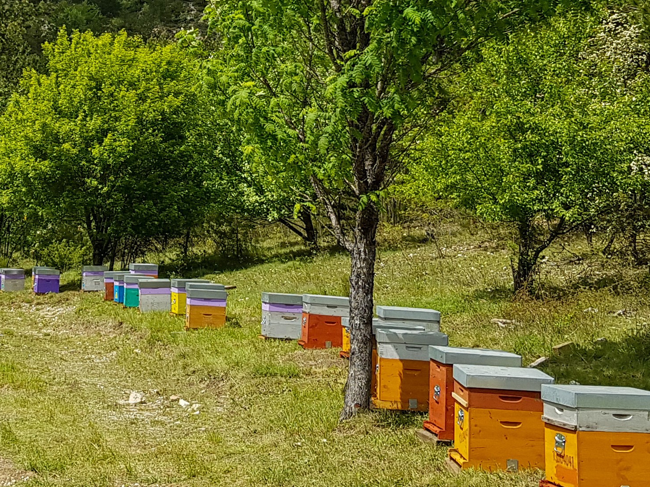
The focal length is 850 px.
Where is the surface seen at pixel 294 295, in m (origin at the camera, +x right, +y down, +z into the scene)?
(-0.61, 0.94, 15.62)

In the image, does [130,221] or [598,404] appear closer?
[598,404]

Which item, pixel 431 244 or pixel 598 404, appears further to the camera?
pixel 431 244

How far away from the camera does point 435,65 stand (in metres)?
11.4

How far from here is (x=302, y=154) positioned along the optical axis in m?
10.9

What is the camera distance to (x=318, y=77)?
1134 cm

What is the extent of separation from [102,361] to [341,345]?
5.02 m

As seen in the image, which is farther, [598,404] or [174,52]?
[174,52]

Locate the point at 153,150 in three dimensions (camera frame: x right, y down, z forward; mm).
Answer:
(-6156, -3363, 30047)

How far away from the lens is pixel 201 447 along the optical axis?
10.4 metres

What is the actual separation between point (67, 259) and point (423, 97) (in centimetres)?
2930

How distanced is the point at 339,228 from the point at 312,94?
73.4 inches

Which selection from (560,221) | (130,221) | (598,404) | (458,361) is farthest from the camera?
(130,221)

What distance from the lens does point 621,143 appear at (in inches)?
674

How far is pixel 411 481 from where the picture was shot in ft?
28.4

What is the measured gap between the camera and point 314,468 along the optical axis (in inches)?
364

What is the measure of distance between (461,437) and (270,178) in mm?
4673

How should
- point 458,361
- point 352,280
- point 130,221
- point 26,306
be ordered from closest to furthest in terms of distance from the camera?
point 458,361 → point 352,280 → point 26,306 → point 130,221

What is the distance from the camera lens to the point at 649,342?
1358 cm

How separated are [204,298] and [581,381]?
8375mm

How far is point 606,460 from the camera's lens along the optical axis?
7705mm

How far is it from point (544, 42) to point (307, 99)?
8285 mm

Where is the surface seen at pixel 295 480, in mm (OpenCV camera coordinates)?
(-349, 2411, 8922)
